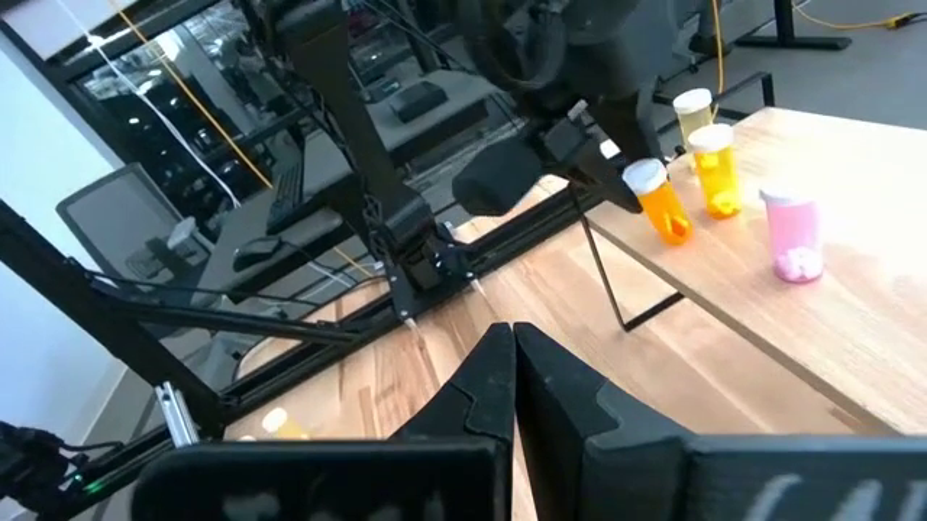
<question>Could you work out the distance between the yellow bottle at (713, 138) and the orange medicine bottle at (645, 178)?
Options: 5 centimeters | 9 centimeters</question>
<answer>5 centimeters</answer>
<question>Give me a length estimate for the yellow bottle at (713, 138).
Options: 7 centimeters | 10 centimeters</question>
<answer>7 centimeters</answer>
<question>Tell me the distance from the camera to the yellow bottle at (713, 138).
Options: 20 centimeters | 31 centimeters | 79 centimeters | 50 centimeters</question>
<answer>31 centimeters</answer>
